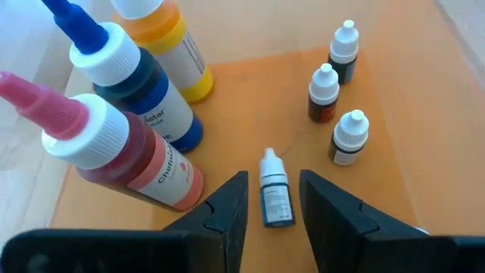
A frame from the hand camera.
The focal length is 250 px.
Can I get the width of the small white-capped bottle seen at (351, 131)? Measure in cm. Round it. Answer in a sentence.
For the small white-capped bottle seen at (351, 131), the width is 2cm.
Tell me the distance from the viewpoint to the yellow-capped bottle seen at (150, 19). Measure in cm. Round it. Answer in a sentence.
The range from the camera to the yellow-capped bottle seen at (150, 19) is 14cm.
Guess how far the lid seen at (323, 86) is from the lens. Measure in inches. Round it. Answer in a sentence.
The distance between the lens and the lid seen at (323, 86) is 6in.
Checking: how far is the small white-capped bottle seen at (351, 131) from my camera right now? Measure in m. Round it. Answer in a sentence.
Seen from the camera, the small white-capped bottle seen at (351, 131) lies at a depth of 0.13m.
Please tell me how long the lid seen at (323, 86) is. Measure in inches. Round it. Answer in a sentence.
The physical length of the lid seen at (323, 86) comes to roughly 1in.
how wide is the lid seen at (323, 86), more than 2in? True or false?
false
